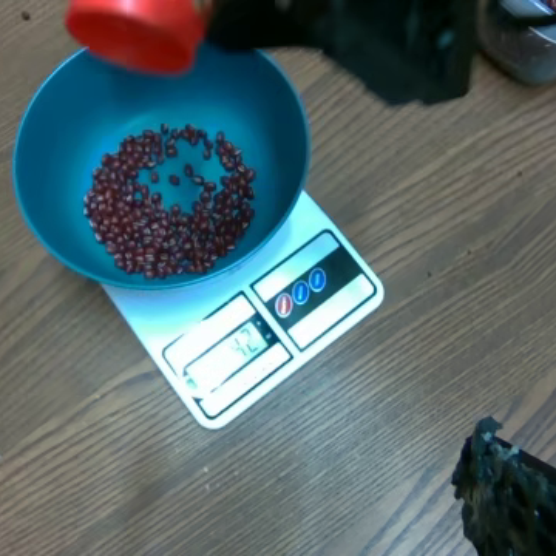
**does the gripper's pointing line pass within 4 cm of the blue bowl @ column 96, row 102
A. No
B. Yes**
A. No

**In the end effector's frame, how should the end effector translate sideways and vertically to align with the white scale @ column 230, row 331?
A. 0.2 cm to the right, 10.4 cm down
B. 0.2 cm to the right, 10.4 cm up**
A. 0.2 cm to the right, 10.4 cm down

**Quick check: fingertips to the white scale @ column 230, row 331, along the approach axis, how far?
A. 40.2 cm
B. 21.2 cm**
B. 21.2 cm

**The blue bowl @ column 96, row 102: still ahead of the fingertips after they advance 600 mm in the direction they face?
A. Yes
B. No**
B. No

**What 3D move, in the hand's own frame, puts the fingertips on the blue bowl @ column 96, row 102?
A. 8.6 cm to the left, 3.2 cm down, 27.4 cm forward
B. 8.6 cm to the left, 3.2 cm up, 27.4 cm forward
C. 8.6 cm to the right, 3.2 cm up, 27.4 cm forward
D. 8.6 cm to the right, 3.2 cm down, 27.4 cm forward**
B. 8.6 cm to the left, 3.2 cm up, 27.4 cm forward

